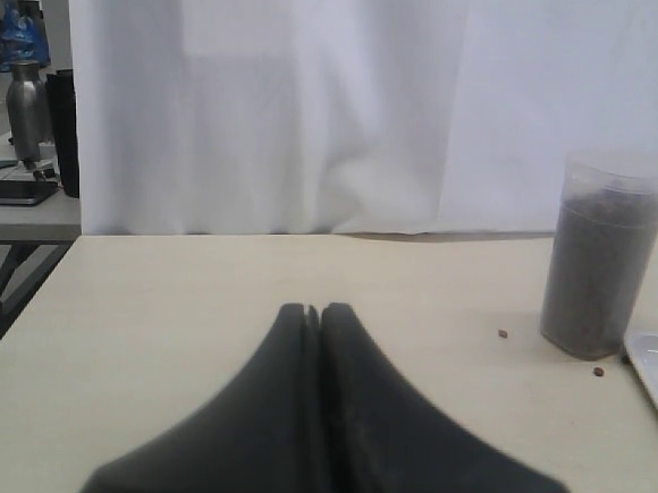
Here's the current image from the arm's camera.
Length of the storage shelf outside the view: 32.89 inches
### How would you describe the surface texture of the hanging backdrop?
The backdrop is plain and pale, with soft wrinkles and folds.

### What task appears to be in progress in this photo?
Possibly handling small dark items

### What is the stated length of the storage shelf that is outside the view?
32.89 inches

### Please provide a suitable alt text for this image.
A dark gripper extends over a pale tabletop with a clear container of dark contents at the right and a white cloth behind.

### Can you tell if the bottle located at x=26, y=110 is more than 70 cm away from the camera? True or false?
True

